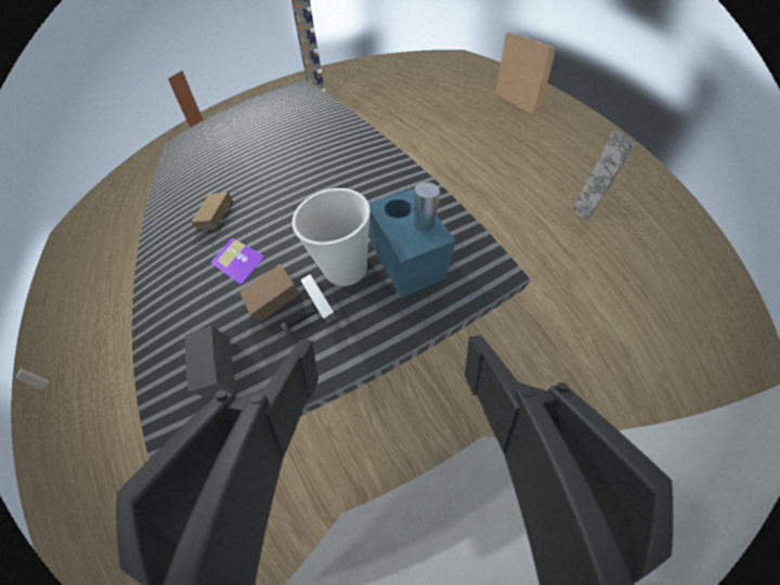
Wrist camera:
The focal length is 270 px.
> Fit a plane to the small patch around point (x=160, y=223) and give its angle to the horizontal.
0°.
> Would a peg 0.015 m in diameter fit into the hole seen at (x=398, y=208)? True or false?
True.
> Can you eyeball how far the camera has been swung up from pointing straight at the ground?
29°.
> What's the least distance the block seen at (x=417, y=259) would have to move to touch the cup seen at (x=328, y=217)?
0.007 m.
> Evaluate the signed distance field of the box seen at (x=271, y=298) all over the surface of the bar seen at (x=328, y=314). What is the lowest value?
0.010 m.
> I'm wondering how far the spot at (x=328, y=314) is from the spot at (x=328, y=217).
0.115 m.
